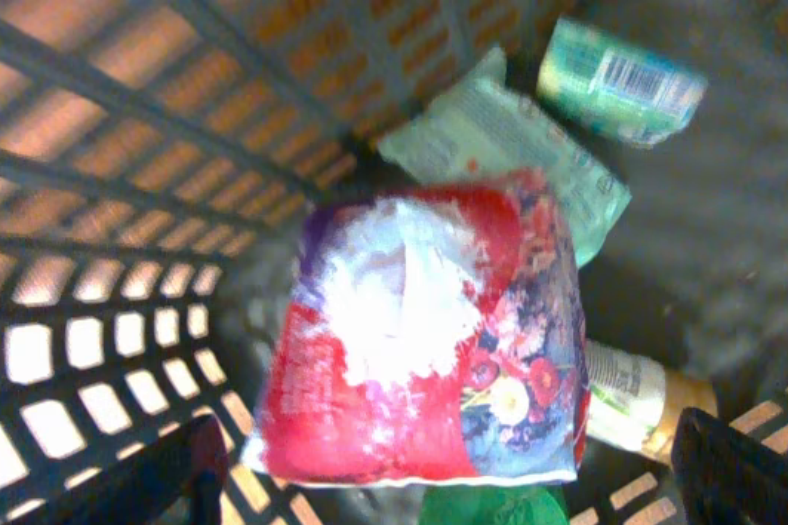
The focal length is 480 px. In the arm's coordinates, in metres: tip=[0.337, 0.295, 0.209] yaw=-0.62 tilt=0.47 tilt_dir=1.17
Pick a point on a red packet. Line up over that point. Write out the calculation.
Red packet: at (424, 341)
Going straight down, the gripper lands at: (473, 368)
Error right in the image ≈ -0.018 m
Error up in the image ≈ 0.008 m
Image right, in the arm's axes = (cos(yaw), sin(yaw)) = (cos(-0.62), sin(-0.62)) = (0.814, -0.581)
Image up, in the arm's axes = (-sin(yaw), cos(yaw)) = (0.581, 0.814)
Move = error right * image right + error up * image up = -0.018 * (0.814, -0.581) + 0.008 * (0.581, 0.814) = (-0.010, 0.017) m
Goal = tip + move = (0.337, 0.295) + (-0.010, 0.017) = (0.327, 0.312) m
Distance to move = sqrt((-0.010)^2 + 0.017^2) = 0.01972 m
Lined up before moving (within 0.02 m)? 0.01972 < 0.02, so yes
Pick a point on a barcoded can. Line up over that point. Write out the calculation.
Barcoded can: at (622, 80)
Going straight down, the gripper lands at: (473, 368)
Error right in the image ≈ 0.064 m
Error up in the image ≈ 0.123 m
Image right, in the arm's axes = (cos(yaw), sin(yaw)) = (cos(-0.62), sin(-0.62)) = (0.814, -0.581)
Image up, in the arm's axes = (-sin(yaw), cos(yaw)) = (0.581, 0.814)
Move = error right * image right + error up * image up = 0.064 * (0.814, -0.581) + 0.123 * (0.581, 0.814) = (0.124, 0.063) m
Goal = tip + move = (0.337, 0.295) + (0.124, 0.063) = (0.461, 0.358) m
Distance to move = sqrt(0.124^2 + 0.063^2) = 0.139 m
Lined up before moving (within 0.02 m)? 0.139 >= 0.02, so no
